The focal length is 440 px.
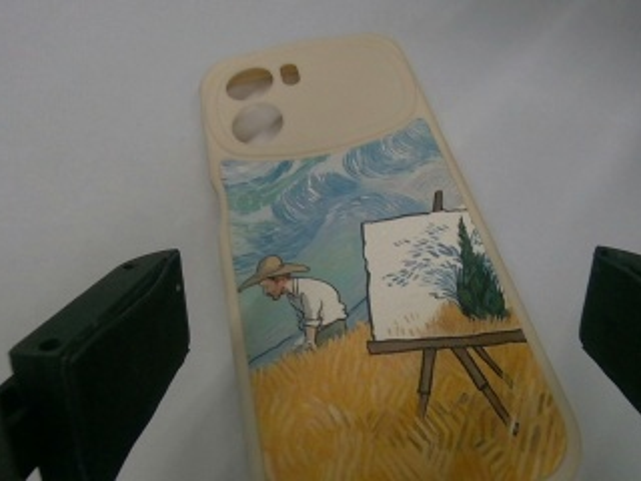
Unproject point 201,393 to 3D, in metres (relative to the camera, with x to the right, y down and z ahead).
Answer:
(-0.034, 0.044, 0.125)

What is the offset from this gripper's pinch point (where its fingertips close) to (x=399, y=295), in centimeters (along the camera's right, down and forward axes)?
(0.9, 0.8, 1.0)

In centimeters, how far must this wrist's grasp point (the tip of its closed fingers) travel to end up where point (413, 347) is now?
2.4

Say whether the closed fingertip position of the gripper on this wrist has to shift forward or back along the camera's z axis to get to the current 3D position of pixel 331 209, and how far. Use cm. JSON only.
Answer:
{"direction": "forward", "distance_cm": 2.6}

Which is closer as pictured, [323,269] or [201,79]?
[323,269]

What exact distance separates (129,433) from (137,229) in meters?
0.095

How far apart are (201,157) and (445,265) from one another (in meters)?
0.099

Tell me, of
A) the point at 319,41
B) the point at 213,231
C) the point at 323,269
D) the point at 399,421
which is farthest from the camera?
the point at 319,41

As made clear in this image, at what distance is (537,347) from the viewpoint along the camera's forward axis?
0.383ft

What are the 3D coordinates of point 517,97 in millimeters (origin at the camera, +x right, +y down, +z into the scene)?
(80, -58, 173)

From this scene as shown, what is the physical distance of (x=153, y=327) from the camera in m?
0.077

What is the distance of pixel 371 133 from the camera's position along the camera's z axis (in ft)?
0.508

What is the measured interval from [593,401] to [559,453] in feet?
0.081

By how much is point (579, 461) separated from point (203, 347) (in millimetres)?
107

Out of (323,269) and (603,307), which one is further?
(323,269)

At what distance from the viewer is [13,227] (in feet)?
0.508

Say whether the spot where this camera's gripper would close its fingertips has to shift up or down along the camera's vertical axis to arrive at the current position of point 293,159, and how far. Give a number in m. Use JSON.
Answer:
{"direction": "up", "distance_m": 0.035}

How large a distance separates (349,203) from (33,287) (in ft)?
0.348

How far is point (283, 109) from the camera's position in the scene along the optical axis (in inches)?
6.39

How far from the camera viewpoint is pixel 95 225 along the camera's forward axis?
0.154m

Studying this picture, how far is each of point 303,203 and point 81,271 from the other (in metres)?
0.077

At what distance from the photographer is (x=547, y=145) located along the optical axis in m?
0.161

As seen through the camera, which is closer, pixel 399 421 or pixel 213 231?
pixel 399 421

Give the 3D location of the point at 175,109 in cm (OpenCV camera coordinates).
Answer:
(-5.9, -5.3, 17.9)

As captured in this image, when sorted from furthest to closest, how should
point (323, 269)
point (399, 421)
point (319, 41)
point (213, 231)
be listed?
point (319, 41)
point (213, 231)
point (323, 269)
point (399, 421)

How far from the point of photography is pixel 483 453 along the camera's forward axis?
103 millimetres

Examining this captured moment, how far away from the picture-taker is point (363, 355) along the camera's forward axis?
0.116 meters
